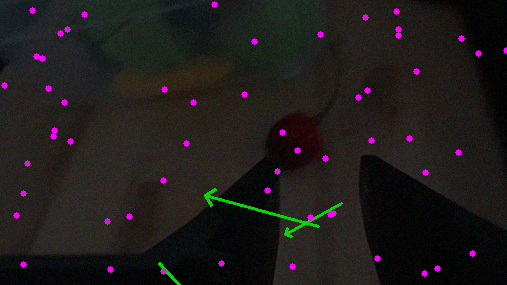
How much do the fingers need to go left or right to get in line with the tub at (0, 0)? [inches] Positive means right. -4
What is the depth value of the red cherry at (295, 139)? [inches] 6
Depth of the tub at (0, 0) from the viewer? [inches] 6
